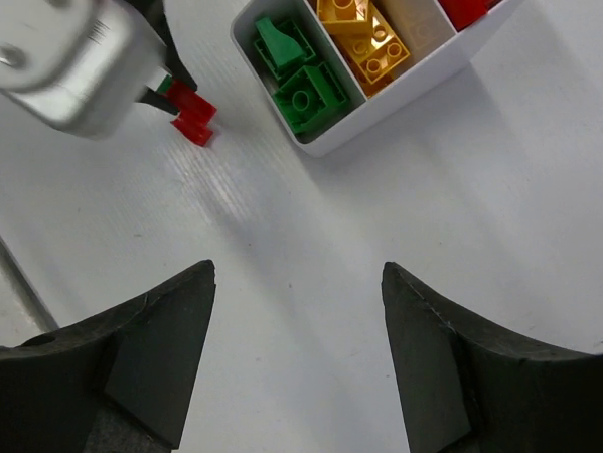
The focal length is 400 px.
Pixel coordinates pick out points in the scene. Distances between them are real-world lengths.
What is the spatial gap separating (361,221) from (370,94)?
0.097 m

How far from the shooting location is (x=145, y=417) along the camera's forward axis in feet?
0.298

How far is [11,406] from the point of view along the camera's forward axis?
54 mm

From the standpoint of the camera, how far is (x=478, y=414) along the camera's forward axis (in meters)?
0.062

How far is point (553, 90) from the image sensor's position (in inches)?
11.34

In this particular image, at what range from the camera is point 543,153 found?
0.956 feet

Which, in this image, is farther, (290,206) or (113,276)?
(113,276)

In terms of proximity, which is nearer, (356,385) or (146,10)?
(146,10)

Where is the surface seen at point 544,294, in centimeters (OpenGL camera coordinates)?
(18.6, -5.2, -29.7)

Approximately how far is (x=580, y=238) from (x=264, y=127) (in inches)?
10.17

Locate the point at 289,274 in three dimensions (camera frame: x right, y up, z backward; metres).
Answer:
(-0.010, -0.039, -0.323)

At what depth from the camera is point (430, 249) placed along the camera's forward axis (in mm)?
307

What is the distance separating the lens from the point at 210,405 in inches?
13.33

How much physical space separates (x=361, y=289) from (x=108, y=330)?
0.250 metres

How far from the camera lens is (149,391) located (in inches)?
3.66

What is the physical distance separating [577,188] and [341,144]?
0.181 m

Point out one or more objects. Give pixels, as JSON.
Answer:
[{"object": "tray", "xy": [424, 77]}]

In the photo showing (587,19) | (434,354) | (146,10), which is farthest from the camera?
(587,19)
